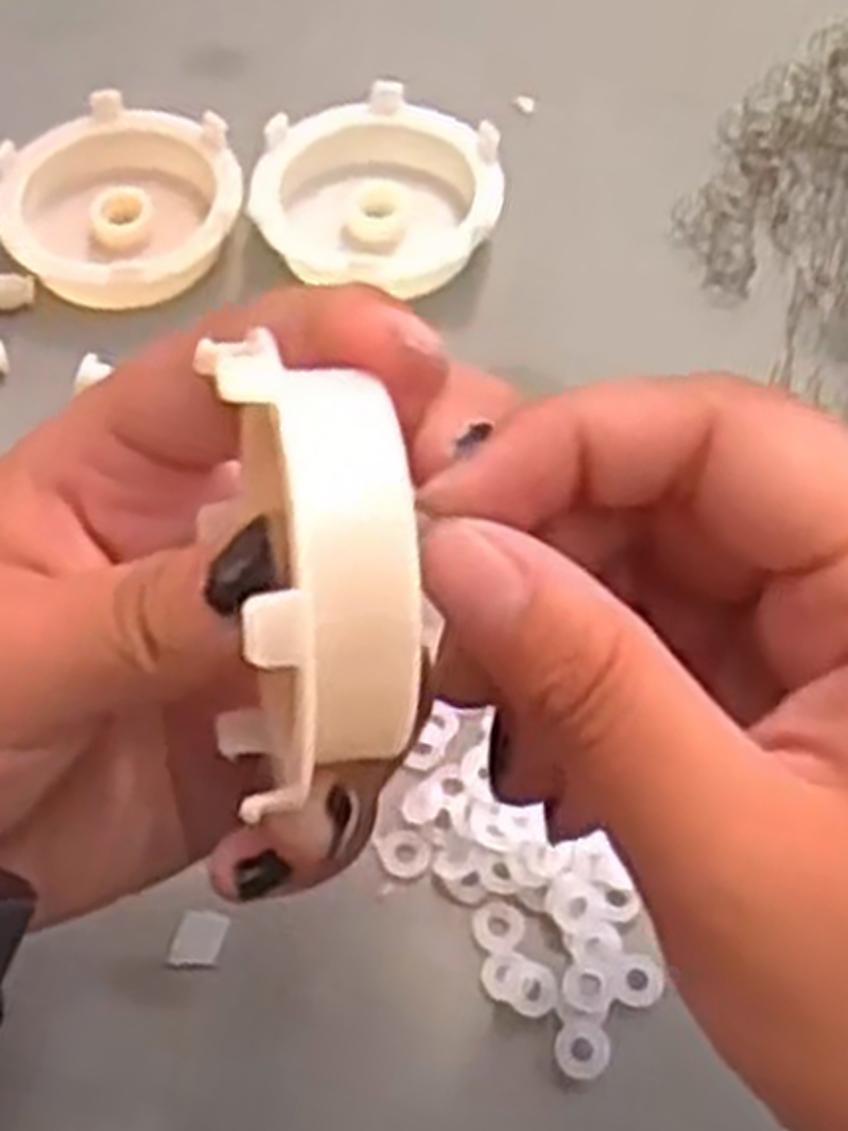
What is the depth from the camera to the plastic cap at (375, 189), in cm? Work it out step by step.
Opposite edges: (247, 189), (506, 189)
Real size across the line of sight: about 6.2 cm
Size in the image = 506 - 247 = 259 px
Focal length: about 1590 px
Distance = focal length * real size / size in the image = 1590 * 6.2 / 259 = 38.1 cm
